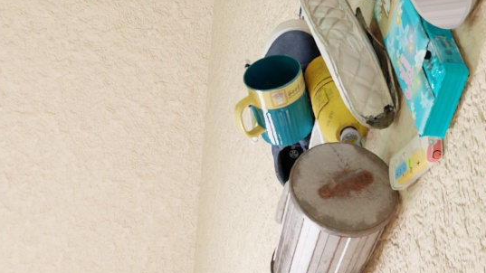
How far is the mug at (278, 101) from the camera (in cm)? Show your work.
Endpoints: (274, 54), (274, 145)
True span ≈ 12.9 cm
Span in pixels = 145 - 54 = 91 px
Focal length ≈ 830 px
Depth = focal length × true span / span in pixels = 830 × 12.9 / 91 = 117.7 cm
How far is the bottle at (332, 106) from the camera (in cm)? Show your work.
Endpoints: (309, 62), (362, 144)
True span ≈ 13.3 cm
Span in pixels = √((362 - 309)² + (144 - 62)²) = 98 px
Depth = focal length × true span / span in pixels = 830 × 13.3 / 98 = 112.6 cm
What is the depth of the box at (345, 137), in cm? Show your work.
Endpoints: (274, 216), (362, 133)
True span ≈ 16.7 cm
Span in pixels = √((362 - 274)² + (216 - 133)²) = 121 px
Depth = focal length × true span / span in pixels = 830 × 16.7 / 121 = 114.6 cm
